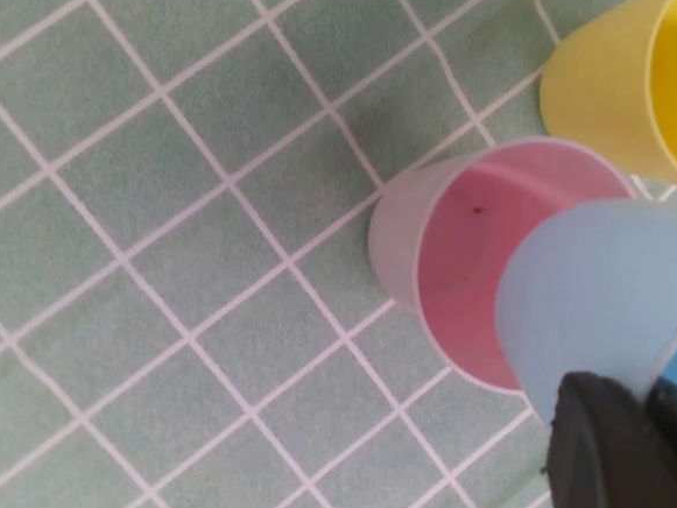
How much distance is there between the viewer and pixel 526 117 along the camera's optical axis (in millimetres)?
277

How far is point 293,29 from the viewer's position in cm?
25.4

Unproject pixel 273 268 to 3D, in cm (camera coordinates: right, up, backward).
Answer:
(-2.5, -0.5, -26.5)

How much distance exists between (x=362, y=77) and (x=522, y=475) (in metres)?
0.177

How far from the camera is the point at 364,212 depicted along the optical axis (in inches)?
10.59

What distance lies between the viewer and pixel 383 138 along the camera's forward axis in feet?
0.870

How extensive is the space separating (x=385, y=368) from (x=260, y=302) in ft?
0.188

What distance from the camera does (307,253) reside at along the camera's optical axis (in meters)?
0.267

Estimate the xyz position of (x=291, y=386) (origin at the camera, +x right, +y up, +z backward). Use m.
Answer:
(-0.018, -0.051, -0.273)

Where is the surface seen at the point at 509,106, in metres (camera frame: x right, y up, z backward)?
(0.067, 0.058, -0.276)

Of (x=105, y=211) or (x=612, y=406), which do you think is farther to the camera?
(x=105, y=211)

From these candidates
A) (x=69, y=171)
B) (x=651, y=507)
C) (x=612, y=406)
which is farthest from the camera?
(x=69, y=171)

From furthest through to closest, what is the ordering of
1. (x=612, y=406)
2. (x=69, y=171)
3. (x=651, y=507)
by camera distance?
(x=69, y=171) → (x=612, y=406) → (x=651, y=507)

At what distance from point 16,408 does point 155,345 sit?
51 mm

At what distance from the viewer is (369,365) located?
11.00 inches

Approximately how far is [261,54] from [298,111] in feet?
0.077

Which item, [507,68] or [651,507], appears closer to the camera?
[651,507]

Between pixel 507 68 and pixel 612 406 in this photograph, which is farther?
pixel 507 68

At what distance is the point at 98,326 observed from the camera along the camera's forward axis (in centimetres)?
25.4

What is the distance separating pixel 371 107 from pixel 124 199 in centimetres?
9.5

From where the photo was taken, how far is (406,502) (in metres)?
0.289

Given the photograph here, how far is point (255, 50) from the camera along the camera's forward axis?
9.91 inches

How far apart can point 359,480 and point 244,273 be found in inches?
3.78
